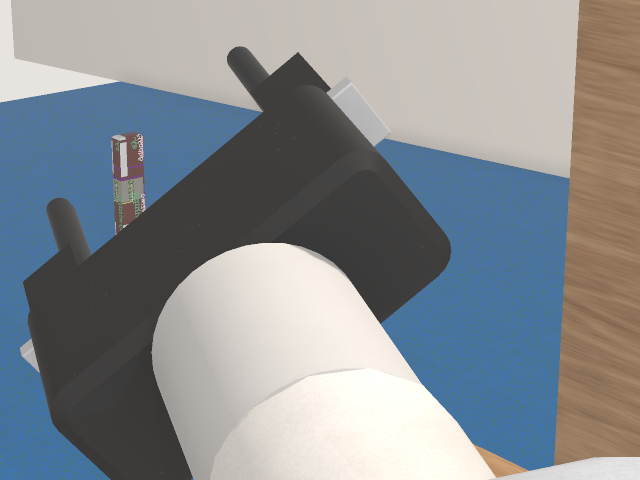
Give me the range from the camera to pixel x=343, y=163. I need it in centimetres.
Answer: Approximately 37.8 centimetres.
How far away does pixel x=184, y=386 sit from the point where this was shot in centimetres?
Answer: Approximately 34.6 centimetres.
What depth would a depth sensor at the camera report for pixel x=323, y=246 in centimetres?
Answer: Approximately 38.3 centimetres.
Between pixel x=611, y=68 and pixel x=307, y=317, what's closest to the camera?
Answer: Pixel x=307, y=317.
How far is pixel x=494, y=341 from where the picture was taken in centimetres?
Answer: Approximately 294.8 centimetres.
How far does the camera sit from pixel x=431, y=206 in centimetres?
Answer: Approximately 372.1 centimetres.
